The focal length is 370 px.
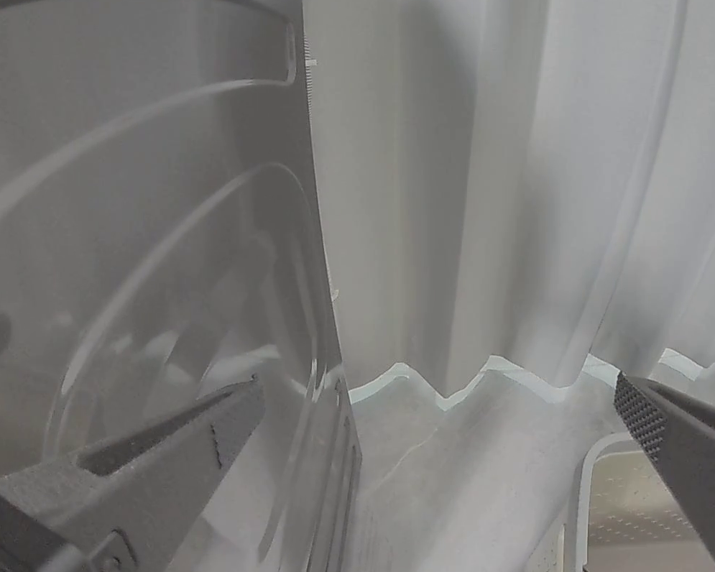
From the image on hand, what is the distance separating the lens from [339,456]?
46.9 cm

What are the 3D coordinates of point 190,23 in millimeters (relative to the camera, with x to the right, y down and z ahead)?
(-77, -105, 130)

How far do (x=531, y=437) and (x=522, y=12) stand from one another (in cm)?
69.9

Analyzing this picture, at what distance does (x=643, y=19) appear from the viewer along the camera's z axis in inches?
11.02

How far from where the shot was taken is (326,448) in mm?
407

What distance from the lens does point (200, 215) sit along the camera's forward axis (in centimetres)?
16.7

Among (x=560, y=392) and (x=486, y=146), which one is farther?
(x=560, y=392)

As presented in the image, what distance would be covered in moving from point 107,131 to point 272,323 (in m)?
0.17

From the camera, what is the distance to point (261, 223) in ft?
0.76

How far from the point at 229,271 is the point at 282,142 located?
103 mm

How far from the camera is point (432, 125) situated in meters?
0.43

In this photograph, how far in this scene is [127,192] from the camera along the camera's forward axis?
12.1 cm

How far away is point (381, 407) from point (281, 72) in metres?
0.65

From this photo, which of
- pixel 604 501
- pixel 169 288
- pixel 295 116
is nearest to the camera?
pixel 169 288

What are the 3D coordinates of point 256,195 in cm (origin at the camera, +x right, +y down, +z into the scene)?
(-6.1, -5.2, 22.1)

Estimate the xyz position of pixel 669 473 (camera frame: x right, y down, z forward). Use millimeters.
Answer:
(70, 50, 68)

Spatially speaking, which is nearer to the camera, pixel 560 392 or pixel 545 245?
pixel 545 245

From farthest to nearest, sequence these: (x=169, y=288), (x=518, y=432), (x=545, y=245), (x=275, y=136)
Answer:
(x=518, y=432) → (x=545, y=245) → (x=275, y=136) → (x=169, y=288)

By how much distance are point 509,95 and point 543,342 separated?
0.47 meters

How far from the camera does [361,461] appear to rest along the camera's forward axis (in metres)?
0.65

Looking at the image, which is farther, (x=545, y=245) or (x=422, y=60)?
(x=545, y=245)

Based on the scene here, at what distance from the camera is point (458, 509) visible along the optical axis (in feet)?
1.87

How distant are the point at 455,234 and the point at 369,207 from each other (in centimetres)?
13.1
